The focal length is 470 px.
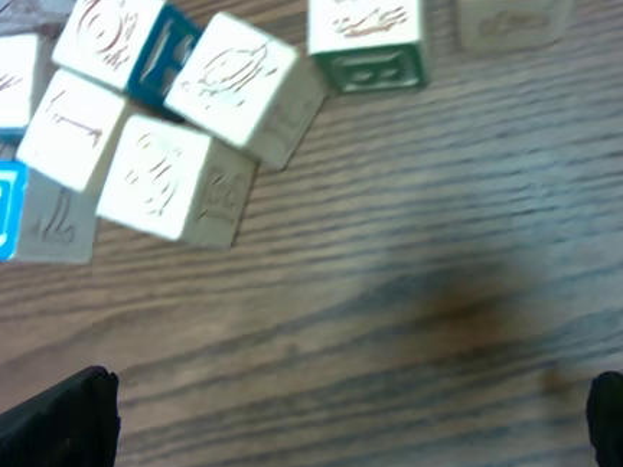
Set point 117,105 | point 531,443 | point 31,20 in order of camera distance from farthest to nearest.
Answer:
point 31,20 > point 117,105 > point 531,443

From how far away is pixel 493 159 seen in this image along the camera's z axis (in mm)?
133

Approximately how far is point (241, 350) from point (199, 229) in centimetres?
4.3

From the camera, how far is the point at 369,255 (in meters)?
0.14

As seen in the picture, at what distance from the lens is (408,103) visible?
0.472ft

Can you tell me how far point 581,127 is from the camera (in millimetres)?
126

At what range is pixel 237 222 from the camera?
0.511 feet

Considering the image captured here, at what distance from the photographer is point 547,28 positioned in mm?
122

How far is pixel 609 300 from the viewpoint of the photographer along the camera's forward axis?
0.12 m

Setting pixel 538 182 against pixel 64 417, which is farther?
pixel 538 182

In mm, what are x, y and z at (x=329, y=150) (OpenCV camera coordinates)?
(6, -27, 151)

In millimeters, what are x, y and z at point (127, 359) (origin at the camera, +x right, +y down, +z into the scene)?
(-61, 43, 167)

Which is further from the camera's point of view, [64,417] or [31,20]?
[31,20]

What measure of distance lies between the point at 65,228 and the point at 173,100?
0.06 meters

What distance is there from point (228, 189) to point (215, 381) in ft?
0.20

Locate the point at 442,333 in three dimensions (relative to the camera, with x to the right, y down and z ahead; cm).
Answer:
(3.8, 2.9, 13.3)

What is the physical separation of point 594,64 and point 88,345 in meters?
0.19

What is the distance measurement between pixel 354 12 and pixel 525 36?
0.05 m

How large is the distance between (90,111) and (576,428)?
0.540 feet

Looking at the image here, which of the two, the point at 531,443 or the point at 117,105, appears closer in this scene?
the point at 531,443

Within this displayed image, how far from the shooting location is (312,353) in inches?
5.74

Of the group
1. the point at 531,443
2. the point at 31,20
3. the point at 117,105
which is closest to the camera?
the point at 531,443

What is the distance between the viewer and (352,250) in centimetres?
14.5
